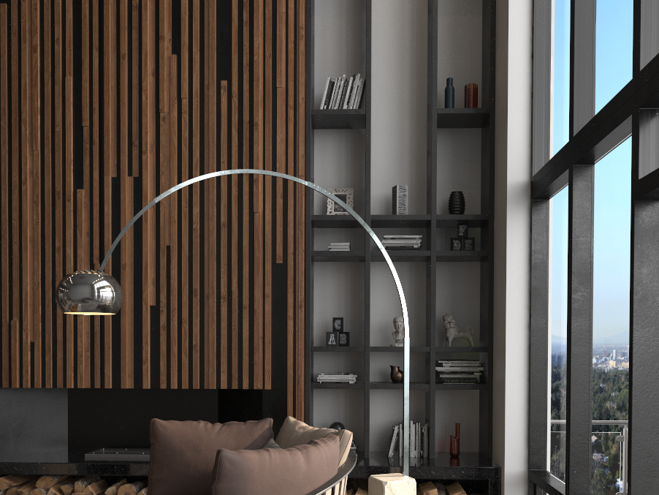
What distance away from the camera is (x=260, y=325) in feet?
15.8

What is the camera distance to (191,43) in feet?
17.0

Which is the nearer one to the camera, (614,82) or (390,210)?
(614,82)

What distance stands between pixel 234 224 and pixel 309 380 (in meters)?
1.32

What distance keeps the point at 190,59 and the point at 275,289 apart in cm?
185

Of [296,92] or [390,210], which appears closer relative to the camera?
[296,92]

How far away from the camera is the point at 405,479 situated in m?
3.74

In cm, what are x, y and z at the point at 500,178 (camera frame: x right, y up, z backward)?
(126, 49, -486)

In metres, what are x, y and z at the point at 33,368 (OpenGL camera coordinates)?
(-2.28, -0.92, -4.87)

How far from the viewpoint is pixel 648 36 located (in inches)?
116

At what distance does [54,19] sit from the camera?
5.28 metres

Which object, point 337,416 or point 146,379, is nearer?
point 146,379

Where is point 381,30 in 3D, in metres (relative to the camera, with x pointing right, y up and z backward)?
(0.43, 1.76, -5.66)

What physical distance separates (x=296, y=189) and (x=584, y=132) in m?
2.16

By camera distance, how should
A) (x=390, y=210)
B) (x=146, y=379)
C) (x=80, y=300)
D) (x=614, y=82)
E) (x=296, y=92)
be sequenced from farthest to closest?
(x=390, y=210), (x=296, y=92), (x=146, y=379), (x=614, y=82), (x=80, y=300)

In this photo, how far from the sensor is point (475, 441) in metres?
5.09

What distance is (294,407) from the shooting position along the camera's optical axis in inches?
186

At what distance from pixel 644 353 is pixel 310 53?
3539mm

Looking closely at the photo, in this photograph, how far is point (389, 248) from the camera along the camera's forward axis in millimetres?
5111

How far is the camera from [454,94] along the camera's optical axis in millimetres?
5332

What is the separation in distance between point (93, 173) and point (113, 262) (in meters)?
0.70

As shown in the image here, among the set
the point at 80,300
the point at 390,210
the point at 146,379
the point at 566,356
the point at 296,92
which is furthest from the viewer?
the point at 390,210

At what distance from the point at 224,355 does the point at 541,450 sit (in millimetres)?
2414
